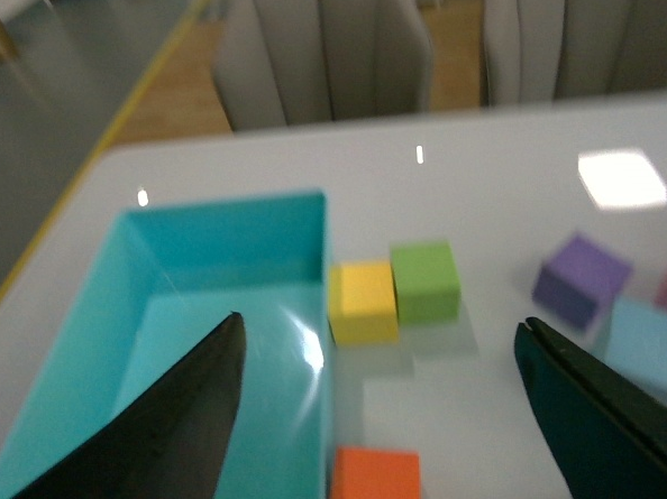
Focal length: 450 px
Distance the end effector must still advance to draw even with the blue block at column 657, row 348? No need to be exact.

roughly 19 centimeters

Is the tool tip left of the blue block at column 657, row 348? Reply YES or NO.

YES

